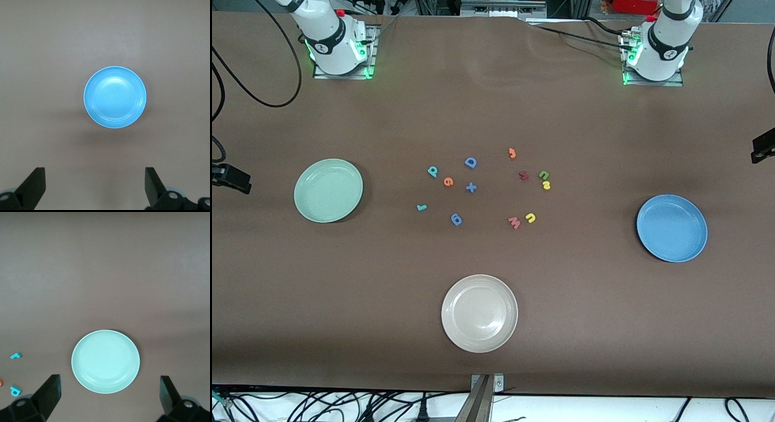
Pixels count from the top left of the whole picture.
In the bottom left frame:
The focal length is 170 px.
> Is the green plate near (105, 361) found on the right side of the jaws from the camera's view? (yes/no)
no
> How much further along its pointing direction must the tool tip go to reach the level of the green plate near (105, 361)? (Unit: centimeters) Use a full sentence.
The along-axis distance from the fingertips to the green plate near (105, 361) works out to 33.7 cm.
